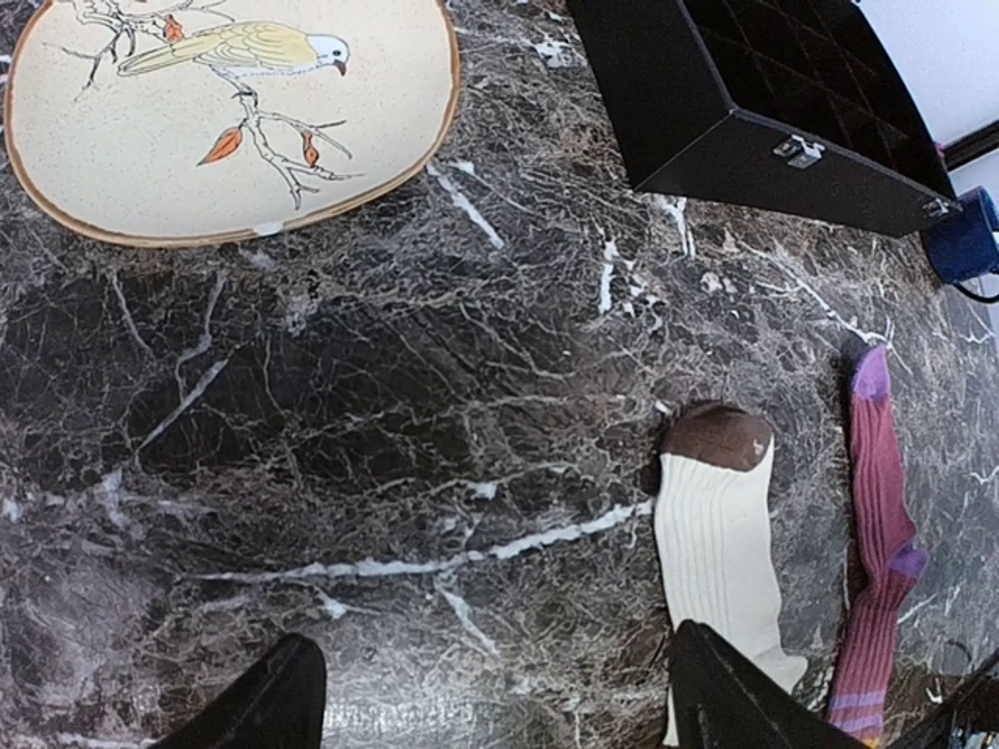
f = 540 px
> Printed on a clear overhead transparency and flipped over, which side of the cream sock at (712, 518) would the magenta sock at (885, 529) show up on, left or right?
Left.
> If a plate must go to the right of both the magenta sock at (885, 529) and the cream sock at (712, 518) in the image, which one must it go beside, the cream sock at (712, 518) or the magenta sock at (885, 529)?
The magenta sock.
